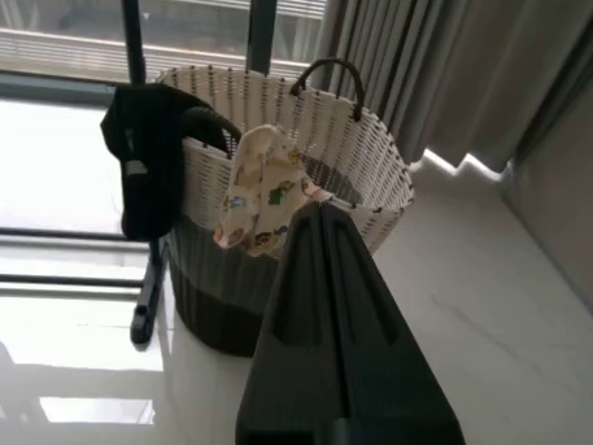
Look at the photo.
**In this picture, how far from the camera is pixel (453, 253)?
A) 46.9 in
B) 74.2 in**
A

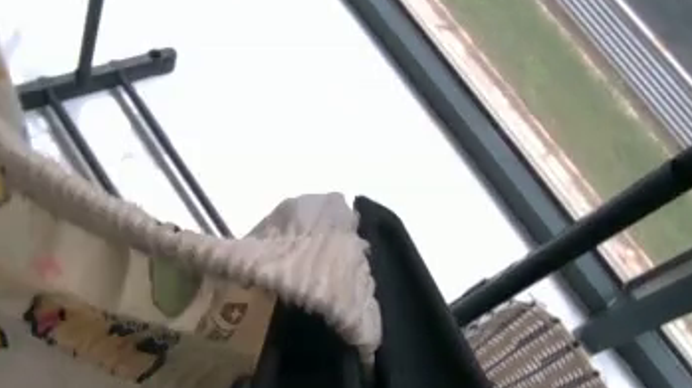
**In this picture, how far from the camera is pixel (597, 66)?
A) 52.5 in
B) 30.6 in**
A

